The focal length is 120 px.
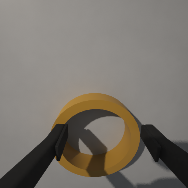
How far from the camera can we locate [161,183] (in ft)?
0.595

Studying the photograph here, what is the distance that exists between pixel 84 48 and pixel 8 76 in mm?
86

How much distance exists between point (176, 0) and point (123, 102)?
111mm

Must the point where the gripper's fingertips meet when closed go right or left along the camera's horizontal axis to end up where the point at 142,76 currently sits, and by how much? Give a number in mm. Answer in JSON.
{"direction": "right", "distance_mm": 44}

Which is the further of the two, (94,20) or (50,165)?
(50,165)

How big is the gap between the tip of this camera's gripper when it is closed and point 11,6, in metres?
0.144

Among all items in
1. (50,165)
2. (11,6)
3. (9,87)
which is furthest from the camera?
(50,165)

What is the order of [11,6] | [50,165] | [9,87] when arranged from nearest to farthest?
[11,6] → [9,87] → [50,165]

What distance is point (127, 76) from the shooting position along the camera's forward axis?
0.441 ft

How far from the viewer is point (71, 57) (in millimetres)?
126

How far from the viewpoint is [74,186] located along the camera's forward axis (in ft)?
0.576

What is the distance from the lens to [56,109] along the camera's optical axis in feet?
0.464

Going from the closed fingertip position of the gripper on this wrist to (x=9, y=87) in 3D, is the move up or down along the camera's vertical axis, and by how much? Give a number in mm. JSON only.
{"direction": "up", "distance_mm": 42}

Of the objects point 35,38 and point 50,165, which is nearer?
point 35,38

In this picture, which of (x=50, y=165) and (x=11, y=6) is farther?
(x=50, y=165)

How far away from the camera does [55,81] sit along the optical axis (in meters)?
0.132

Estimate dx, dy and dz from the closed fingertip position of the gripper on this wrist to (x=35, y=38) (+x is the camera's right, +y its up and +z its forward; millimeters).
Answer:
(-68, 90, 0)

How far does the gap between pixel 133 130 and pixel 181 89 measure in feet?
0.248

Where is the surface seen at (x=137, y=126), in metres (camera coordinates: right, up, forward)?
(0.044, -0.033, 0.125)

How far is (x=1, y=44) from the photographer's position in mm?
120

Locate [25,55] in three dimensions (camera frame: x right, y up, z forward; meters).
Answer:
(-0.070, 0.040, 0.123)

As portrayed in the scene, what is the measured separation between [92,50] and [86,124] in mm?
85

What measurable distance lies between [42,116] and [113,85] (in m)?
0.091

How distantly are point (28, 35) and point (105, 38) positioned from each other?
76 mm

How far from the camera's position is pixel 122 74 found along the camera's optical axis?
0.133 m

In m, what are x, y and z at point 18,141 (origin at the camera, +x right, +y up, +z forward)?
(-0.094, -0.059, 0.151)

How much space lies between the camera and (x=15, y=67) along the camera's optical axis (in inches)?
4.98
